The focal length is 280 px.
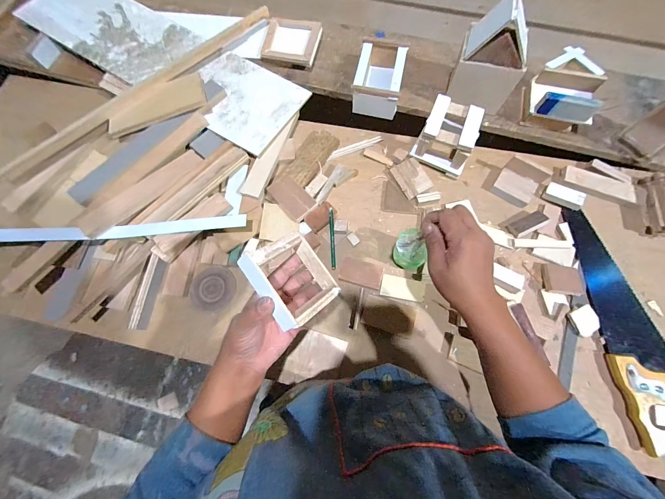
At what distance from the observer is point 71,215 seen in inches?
19.59

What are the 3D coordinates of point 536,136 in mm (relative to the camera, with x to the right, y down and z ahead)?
(431, -239, 591)

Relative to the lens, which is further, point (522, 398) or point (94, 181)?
point (94, 181)

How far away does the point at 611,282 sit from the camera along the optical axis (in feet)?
1.629

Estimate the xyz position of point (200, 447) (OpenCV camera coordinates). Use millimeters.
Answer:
(-140, 210, 296)

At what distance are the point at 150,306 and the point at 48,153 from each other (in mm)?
351

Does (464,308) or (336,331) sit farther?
(336,331)

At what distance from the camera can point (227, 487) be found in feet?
0.765

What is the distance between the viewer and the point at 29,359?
4.088ft

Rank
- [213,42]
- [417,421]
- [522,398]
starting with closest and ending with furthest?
[417,421], [522,398], [213,42]

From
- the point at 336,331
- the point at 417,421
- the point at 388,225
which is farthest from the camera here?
the point at 388,225

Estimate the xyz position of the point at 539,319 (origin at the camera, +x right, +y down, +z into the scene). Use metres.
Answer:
(0.356, 0.120, 0.483)

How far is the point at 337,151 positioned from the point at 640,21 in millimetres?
843

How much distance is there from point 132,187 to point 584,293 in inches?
32.96

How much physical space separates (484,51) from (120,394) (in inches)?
65.58

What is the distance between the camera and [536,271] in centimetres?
50.9

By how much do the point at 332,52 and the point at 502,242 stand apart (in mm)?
575

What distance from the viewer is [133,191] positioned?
1.729ft

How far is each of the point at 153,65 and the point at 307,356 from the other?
703mm

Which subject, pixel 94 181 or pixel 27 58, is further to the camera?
pixel 27 58

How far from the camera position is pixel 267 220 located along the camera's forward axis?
1.770 ft

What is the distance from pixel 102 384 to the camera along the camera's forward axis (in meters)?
1.209

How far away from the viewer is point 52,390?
1.216m
